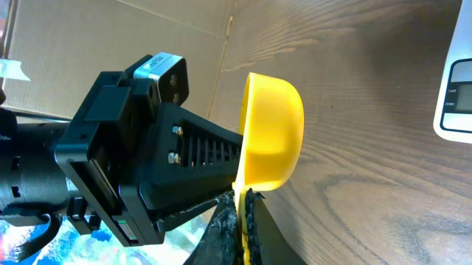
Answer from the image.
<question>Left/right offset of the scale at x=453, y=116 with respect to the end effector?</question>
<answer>right: 17.0 centimeters</answer>
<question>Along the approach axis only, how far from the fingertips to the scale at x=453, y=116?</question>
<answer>10.1 centimeters</answer>
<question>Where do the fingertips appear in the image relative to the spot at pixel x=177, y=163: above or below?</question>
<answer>below</answer>
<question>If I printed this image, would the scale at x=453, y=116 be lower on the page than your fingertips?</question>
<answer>no</answer>
